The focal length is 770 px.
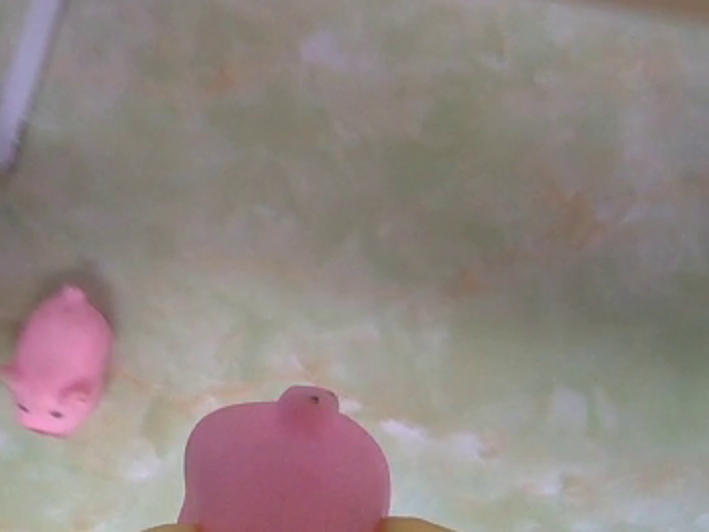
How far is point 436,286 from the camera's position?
11.21 inches

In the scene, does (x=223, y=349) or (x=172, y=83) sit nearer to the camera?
(x=223, y=349)

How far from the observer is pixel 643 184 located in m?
0.302

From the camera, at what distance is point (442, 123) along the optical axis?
0.300 metres

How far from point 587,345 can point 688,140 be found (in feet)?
0.301

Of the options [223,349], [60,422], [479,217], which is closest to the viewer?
[60,422]

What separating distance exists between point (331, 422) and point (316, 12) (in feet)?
0.804

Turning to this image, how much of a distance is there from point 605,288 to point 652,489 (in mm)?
71

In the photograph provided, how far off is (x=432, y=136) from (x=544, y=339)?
3.40 inches

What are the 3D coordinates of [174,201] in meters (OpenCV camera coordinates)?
(-0.068, -0.024, 0.284)

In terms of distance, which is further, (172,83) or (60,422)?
(172,83)

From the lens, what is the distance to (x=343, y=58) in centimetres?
30.4

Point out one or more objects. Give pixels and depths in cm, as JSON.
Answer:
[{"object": "pink pig toy", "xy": [288, 523], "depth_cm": 8.7}]

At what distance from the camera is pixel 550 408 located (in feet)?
0.911

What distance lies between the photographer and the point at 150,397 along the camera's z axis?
26.6 cm

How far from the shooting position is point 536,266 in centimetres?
29.0

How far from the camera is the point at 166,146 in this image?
0.289 metres

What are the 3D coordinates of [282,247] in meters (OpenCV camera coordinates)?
(-0.027, -0.007, 0.283)
